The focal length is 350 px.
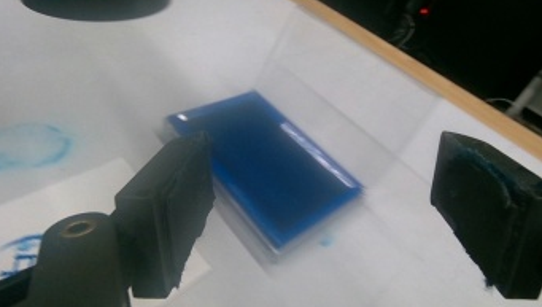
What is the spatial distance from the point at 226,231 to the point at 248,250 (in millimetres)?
19

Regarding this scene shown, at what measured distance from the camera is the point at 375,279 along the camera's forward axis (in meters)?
0.213

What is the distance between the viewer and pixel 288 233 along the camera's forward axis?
0.686 ft

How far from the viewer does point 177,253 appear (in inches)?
3.02

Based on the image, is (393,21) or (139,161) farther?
(393,21)

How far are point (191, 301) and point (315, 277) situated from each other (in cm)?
7.1

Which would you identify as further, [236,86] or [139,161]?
[236,86]

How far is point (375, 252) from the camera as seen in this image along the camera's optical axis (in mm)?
227

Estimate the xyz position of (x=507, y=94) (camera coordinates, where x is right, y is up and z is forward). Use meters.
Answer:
(1.041, 0.258, 1.435)

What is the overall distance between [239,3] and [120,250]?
477 mm

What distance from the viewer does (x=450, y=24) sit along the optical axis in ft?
5.300

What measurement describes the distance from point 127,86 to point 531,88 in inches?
61.99

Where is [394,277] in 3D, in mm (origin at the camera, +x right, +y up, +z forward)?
(79, -79, 216)

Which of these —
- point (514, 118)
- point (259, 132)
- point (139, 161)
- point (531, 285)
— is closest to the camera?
point (531, 285)

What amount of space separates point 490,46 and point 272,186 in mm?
1651

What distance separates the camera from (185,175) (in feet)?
0.262

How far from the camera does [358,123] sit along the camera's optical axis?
257mm

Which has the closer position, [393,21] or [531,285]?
[531,285]

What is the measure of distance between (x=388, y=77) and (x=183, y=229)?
7.75 inches

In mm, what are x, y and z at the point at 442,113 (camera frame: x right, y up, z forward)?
(192, 44, 372)

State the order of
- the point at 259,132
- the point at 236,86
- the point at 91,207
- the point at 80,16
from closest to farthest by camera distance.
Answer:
the point at 80,16
the point at 91,207
the point at 259,132
the point at 236,86

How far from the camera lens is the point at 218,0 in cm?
47.7

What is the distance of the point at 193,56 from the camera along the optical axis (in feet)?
1.181
